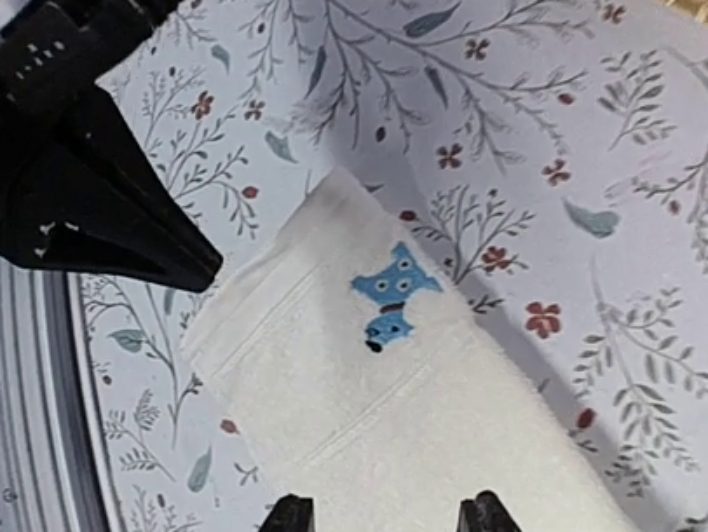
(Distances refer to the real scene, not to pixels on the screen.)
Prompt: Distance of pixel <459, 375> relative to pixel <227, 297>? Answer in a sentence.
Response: The direct distance between pixel <227, 297> and pixel <459, 375> works out to 13.9 cm.

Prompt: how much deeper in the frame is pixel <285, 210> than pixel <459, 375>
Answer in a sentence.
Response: Pixel <285, 210> is more remote from the camera than pixel <459, 375> by 6.4 cm.

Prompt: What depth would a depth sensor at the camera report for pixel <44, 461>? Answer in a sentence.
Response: From the viewpoint of this photo, pixel <44, 461> is 37.6 cm away.

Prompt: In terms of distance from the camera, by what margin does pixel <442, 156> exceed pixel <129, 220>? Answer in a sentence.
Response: Pixel <442, 156> is farther from the camera than pixel <129, 220> by 10.4 cm.

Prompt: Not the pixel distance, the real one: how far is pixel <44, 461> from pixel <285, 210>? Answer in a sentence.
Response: Pixel <285, 210> lies at a distance from pixel <44, 461> of about 25.9 cm.

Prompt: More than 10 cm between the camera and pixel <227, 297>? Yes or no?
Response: Yes.

